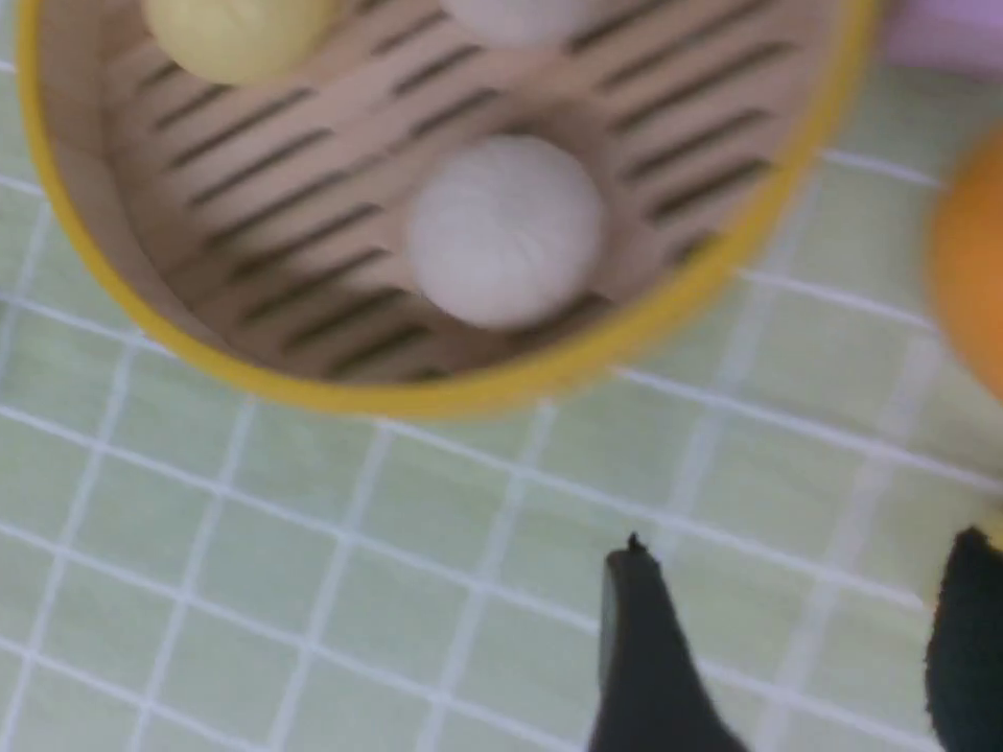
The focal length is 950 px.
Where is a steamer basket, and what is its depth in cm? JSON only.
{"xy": [230, 191], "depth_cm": 29.7}
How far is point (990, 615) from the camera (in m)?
0.096
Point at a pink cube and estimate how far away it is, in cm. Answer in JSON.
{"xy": [973, 38], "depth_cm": 24.4}
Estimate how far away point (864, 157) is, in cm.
27.8
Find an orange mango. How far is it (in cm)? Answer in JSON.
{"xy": [1001, 259], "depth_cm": 23.0}
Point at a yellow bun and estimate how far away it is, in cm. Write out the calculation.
Position in the image: (234, 40)
Endpoints: (158, 42), (319, 42)
Apparent size = 319 - 158 = 161 px
Real size ~ 4.5 cm
Distance = focal length * real size / apparent size = 950 * 4.5 / 161 = 26.6 cm
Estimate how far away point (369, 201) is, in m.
0.286
